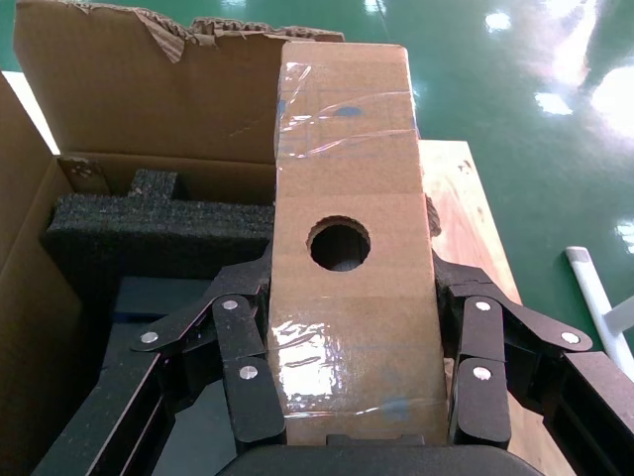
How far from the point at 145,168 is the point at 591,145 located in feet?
6.626

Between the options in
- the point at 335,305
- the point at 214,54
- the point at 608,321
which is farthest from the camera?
the point at 608,321

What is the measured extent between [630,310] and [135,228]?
1.472 metres

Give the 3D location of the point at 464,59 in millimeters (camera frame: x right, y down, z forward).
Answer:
(689, -834, 2013)

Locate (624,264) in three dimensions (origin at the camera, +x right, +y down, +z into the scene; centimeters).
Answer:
(113.9, 9.7, 156.6)

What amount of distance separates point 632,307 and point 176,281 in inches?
55.38

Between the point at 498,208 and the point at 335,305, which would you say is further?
the point at 498,208

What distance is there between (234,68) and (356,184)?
0.271m

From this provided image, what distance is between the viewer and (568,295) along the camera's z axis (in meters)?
1.456

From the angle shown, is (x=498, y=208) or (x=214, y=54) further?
(x=498, y=208)

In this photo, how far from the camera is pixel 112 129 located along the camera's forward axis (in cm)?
41.3

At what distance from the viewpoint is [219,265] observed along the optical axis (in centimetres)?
44.0

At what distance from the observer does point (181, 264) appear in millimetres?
440

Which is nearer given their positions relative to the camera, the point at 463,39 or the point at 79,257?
the point at 79,257

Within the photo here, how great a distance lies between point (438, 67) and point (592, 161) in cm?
78.4

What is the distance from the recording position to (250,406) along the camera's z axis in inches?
3.25

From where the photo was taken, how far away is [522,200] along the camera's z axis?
5.378 feet

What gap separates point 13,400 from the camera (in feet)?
1.185

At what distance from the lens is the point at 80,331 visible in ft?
1.562

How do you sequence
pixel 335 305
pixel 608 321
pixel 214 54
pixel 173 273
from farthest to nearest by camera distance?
pixel 608 321, pixel 173 273, pixel 214 54, pixel 335 305

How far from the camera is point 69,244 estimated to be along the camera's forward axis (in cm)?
40.3

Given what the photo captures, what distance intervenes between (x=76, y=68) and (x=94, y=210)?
12.2 cm

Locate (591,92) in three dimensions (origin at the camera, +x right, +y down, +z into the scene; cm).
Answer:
(132.9, -70.2, 205.5)
